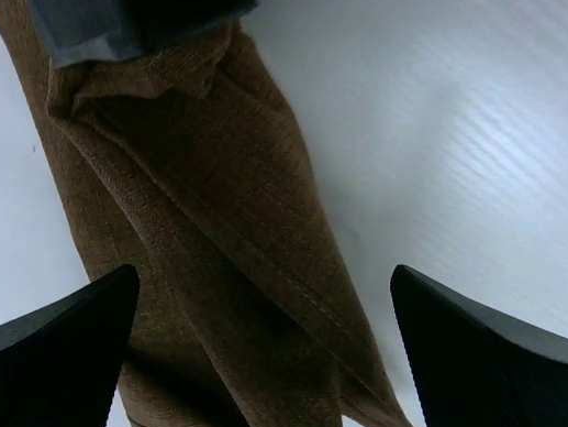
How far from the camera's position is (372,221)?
6.68 inches

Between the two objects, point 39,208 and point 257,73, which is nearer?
point 257,73

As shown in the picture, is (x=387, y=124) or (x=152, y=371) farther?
(x=152, y=371)

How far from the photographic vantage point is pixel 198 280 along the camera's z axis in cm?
14.2

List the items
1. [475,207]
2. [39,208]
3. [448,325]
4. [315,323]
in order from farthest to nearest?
[39,208], [475,207], [315,323], [448,325]

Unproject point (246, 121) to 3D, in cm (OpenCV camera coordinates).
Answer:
(-1.2, -3.0, 14.4)

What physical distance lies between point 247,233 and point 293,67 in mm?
63

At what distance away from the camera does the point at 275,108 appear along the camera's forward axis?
150mm

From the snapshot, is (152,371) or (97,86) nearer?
(97,86)

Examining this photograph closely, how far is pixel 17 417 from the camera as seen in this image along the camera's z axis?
0.256ft

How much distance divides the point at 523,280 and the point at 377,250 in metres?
0.06

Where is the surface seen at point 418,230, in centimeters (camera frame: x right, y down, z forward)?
(5.2, 0.7, 16.8)

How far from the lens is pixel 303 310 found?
0.14m

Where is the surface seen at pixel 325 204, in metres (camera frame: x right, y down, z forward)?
(0.016, -0.004, 0.170)

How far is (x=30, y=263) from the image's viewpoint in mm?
204

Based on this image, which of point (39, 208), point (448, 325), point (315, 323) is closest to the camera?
point (448, 325)

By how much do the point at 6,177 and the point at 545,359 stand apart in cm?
21.0

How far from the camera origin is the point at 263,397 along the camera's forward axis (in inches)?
5.56

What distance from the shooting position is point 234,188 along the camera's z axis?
0.461 ft

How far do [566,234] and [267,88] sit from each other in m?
0.12

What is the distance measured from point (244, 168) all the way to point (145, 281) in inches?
2.51

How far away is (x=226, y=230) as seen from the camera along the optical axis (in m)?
0.14

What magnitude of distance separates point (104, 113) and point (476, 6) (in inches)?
4.85
